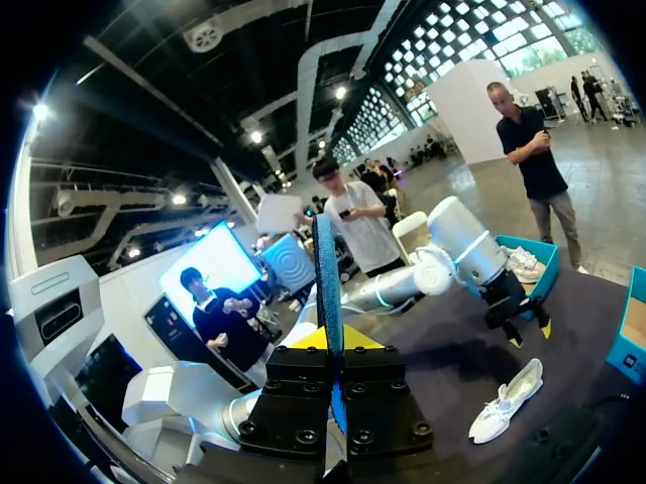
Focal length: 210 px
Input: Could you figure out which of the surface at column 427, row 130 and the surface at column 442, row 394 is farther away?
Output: the surface at column 427, row 130
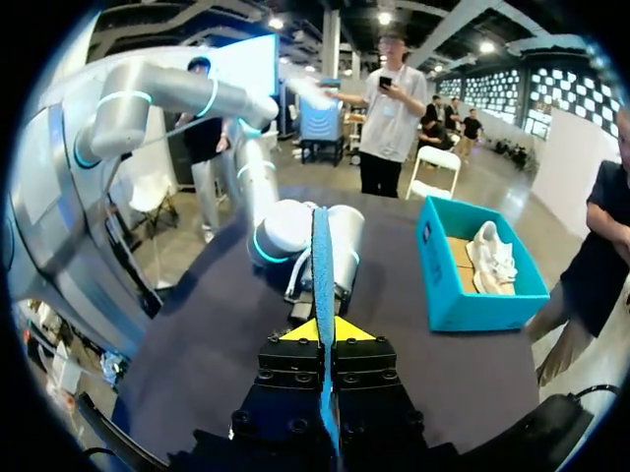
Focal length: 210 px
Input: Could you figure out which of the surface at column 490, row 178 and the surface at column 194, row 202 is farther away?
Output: the surface at column 490, row 178
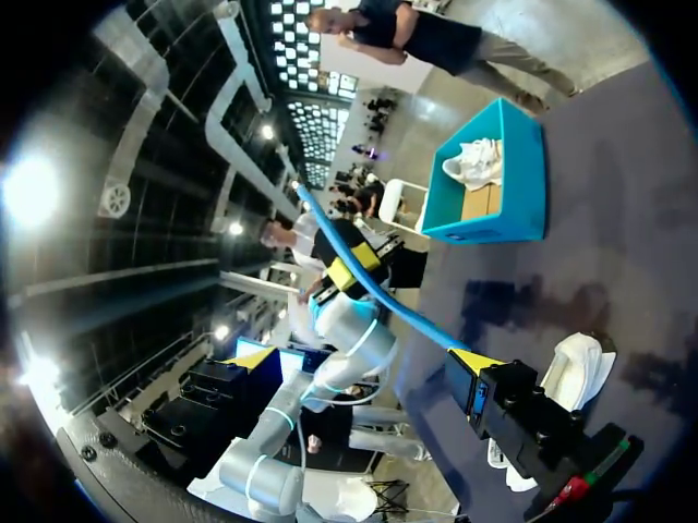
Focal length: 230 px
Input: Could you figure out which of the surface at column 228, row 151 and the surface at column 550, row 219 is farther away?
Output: the surface at column 228, row 151
